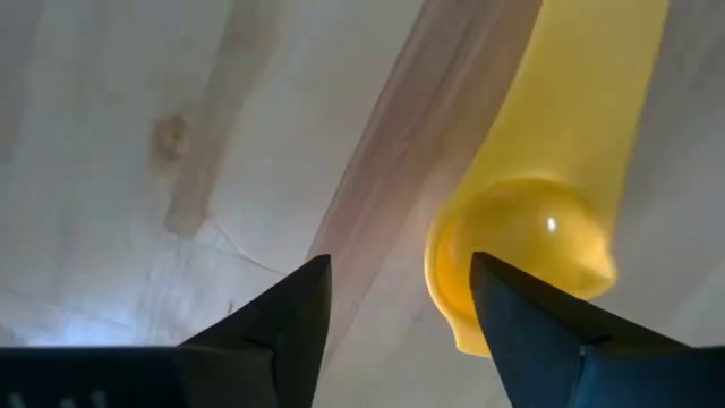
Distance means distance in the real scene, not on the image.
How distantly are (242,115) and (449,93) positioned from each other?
0.067 meters

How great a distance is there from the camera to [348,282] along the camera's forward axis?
0.140 m

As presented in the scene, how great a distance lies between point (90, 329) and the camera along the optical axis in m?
0.141

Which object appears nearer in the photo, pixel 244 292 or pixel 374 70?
pixel 374 70

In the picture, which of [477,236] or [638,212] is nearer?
[477,236]

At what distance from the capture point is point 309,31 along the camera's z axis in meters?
0.111

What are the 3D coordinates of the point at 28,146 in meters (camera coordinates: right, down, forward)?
(-0.109, -0.020, 0.117)

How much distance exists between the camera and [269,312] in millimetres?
68

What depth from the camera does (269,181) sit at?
0.126m

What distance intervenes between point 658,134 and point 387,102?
0.097 m

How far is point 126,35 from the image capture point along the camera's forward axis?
0.355 ft

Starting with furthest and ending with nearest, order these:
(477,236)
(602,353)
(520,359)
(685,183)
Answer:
1. (685,183)
2. (477,236)
3. (520,359)
4. (602,353)

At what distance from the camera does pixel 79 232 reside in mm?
128

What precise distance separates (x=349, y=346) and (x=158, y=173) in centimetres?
9.7

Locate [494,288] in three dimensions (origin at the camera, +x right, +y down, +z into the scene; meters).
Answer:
(0.030, 0.019, 0.085)

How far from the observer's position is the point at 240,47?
111mm
